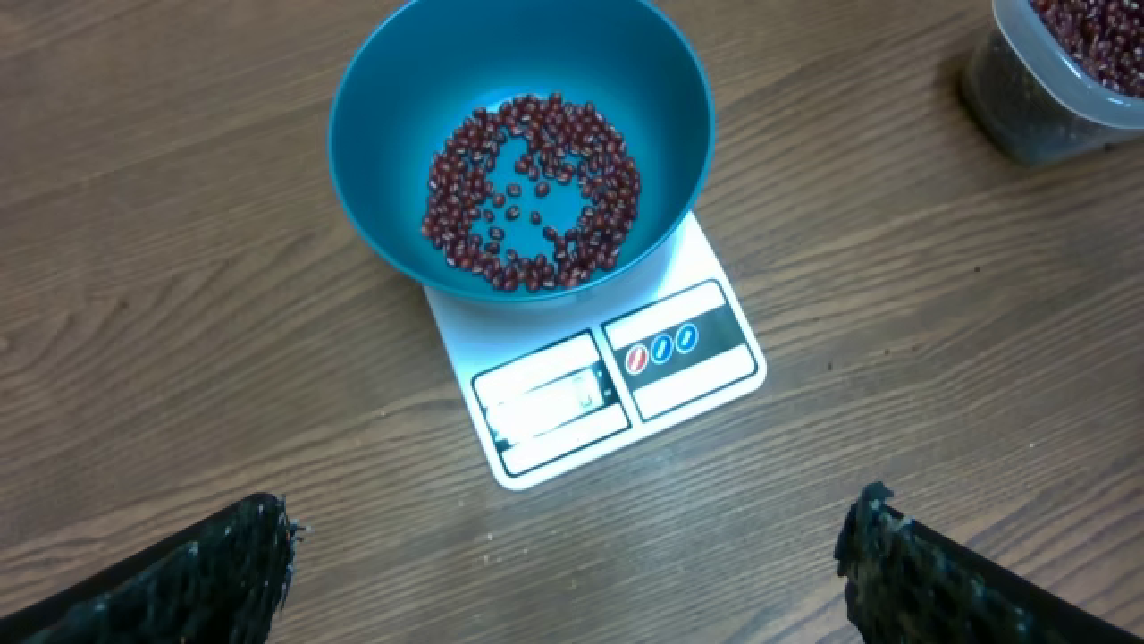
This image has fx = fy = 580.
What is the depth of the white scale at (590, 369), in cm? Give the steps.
Physical size: about 15.1 cm
Opposite edges: (463, 394), (730, 287)
Size in the image = sqrt((730 - 463)^2 + (394 - 287)^2) = 288 px
Depth = focal length * physical size / size in the image = 580 * 15.1 / 288 = 30.4 cm
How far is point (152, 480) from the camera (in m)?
0.31
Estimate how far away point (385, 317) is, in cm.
33.4
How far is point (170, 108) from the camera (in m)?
0.38
